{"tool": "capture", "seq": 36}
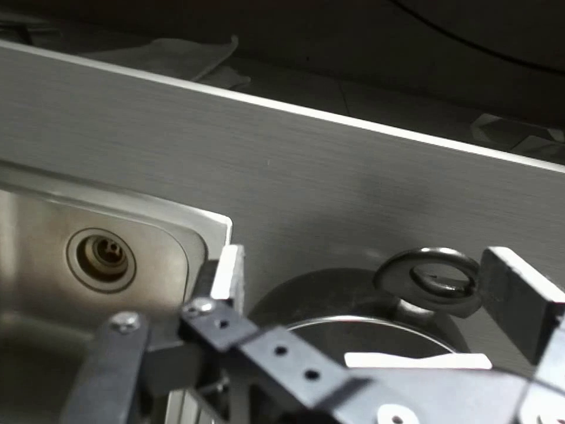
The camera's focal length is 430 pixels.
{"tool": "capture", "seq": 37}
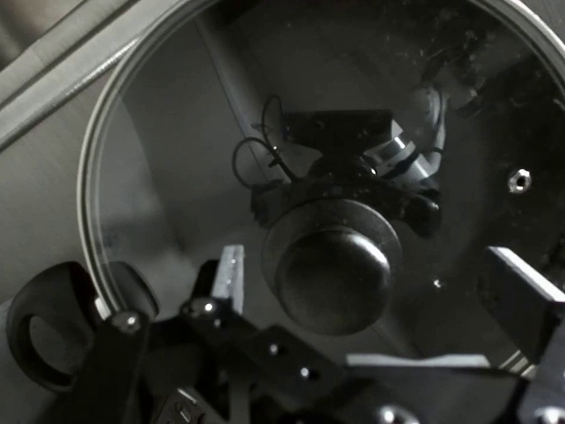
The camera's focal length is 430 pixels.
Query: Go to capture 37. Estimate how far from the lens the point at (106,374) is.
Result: 9.0 cm
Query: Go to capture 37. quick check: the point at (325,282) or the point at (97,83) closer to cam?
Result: the point at (325,282)
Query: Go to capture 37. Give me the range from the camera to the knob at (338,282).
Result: 16.5 cm
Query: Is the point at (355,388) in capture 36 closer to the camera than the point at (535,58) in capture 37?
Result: yes
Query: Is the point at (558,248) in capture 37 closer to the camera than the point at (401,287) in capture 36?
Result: yes
